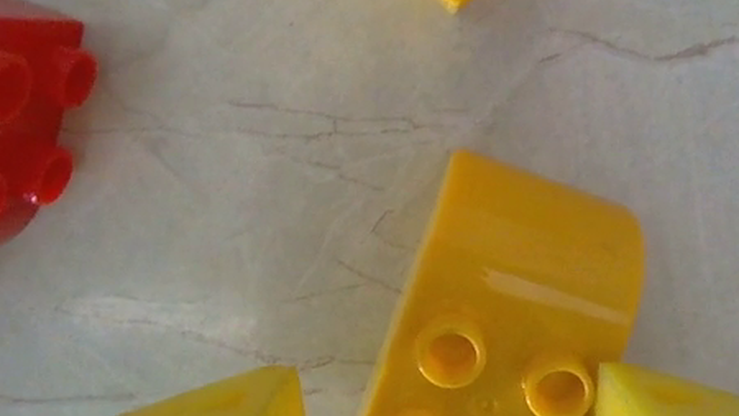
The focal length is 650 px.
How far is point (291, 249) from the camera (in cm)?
11.0
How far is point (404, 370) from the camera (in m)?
0.094
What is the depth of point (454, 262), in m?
0.091
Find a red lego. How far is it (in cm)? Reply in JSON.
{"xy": [4, 63], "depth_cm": 8.1}
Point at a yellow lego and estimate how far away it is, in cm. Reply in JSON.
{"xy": [521, 296], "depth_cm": 9.1}
